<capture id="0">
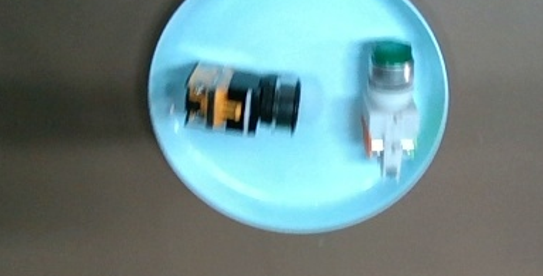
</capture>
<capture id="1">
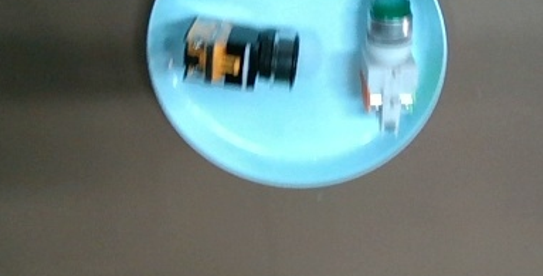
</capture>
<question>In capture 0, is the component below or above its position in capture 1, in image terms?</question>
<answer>Below</answer>
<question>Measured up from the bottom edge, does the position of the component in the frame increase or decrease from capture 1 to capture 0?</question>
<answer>Decrease</answer>
